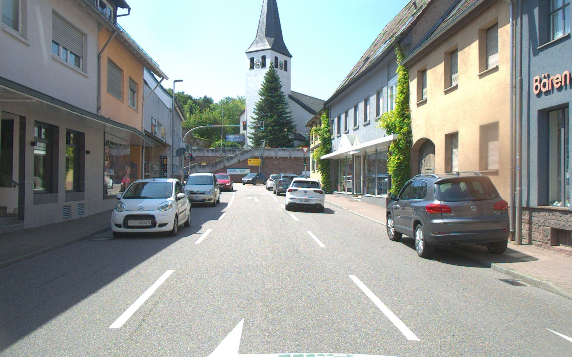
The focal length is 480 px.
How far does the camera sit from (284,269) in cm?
792

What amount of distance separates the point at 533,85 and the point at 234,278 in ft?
27.6

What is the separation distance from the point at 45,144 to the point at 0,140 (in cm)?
267

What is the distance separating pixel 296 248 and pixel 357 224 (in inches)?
251

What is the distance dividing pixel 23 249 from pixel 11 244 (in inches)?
23.9

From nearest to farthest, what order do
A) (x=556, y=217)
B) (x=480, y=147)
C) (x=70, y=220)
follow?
(x=556, y=217) < (x=480, y=147) < (x=70, y=220)

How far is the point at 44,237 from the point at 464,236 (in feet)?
31.1

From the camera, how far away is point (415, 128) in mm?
19166

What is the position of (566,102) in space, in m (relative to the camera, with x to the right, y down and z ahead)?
(5.75, -1.45, 10.04)

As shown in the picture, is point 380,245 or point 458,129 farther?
point 458,129

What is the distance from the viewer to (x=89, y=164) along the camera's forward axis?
16.6 m

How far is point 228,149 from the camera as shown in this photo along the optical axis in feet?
251

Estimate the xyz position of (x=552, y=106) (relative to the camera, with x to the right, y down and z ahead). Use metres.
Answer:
(5.69, -1.45, 10.46)

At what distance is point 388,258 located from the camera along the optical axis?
31.4 ft

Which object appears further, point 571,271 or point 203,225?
point 203,225

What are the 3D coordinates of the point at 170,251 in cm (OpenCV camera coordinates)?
(-244, 148, 979)

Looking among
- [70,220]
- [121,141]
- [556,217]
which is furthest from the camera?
[121,141]

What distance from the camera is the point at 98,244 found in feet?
36.6

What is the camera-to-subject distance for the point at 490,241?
999 centimetres

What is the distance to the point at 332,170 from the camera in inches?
1458

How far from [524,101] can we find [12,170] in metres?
13.1

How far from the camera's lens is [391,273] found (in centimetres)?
795
